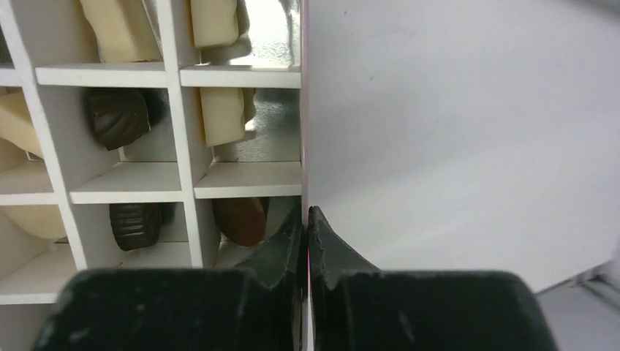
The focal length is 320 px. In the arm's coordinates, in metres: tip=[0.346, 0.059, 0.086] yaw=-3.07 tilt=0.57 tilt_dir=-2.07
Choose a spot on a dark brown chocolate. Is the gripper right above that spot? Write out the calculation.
Dark brown chocolate: pixel (240, 213)
Where the gripper would land: (269, 159)
Offset right in the image ≈ -0.029 m
Offset up in the image ≈ -0.002 m
Image right, in the arm's axes = (cos(yaw), sin(yaw)) = (cos(-3.07), sin(-3.07)) = (-0.997, -0.072)
Image up, in the arm's axes = (-sin(yaw), cos(yaw)) = (0.072, -0.997)
Move = offset right * image right + offset up * image up = -0.029 * (-0.997, -0.072) + (-0.002) * (0.072, -0.997) = (0.029, 0.004) m
Goal = tip + move = (0.346, 0.059) + (0.029, 0.004) = (0.375, 0.063) m
Distance to move = sqrt(0.029^2 + 0.004^2) = 0.029 m
Lined up (within 0.02 m)? 0.029 >= 0.02, so no
